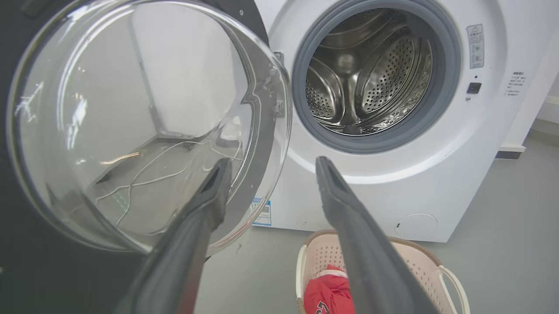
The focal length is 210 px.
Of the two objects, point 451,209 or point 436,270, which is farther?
point 451,209

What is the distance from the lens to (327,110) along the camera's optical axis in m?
0.871

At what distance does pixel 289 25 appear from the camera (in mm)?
428

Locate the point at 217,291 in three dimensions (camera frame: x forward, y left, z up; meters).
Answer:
(0.556, 0.159, -0.372)

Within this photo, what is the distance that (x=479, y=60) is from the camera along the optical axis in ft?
1.314

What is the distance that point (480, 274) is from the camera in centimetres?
56.2

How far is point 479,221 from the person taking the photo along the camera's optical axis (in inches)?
28.35

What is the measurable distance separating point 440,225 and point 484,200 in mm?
407

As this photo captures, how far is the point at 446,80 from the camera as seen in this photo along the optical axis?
1.404ft

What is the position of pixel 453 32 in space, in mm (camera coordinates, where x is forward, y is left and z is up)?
(386, -332, 225)

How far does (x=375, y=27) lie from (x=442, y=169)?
20.07 inches

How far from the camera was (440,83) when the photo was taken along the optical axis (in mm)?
439

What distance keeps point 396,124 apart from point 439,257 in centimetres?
43.8

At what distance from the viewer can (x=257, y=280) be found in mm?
579

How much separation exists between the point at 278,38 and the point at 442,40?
12.55 inches

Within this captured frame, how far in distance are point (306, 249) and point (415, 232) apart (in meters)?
0.365

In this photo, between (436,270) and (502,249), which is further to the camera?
(502,249)

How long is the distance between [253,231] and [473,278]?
0.647 meters

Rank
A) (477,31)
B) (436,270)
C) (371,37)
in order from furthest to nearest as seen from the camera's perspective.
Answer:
1. (371,37)
2. (436,270)
3. (477,31)

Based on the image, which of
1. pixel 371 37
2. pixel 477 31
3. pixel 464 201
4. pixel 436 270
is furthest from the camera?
pixel 371 37

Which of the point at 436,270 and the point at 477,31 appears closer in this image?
the point at 477,31

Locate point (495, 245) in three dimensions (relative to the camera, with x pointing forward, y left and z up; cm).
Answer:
(63.3, -69.0, -30.0)

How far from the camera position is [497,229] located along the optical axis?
2.252ft
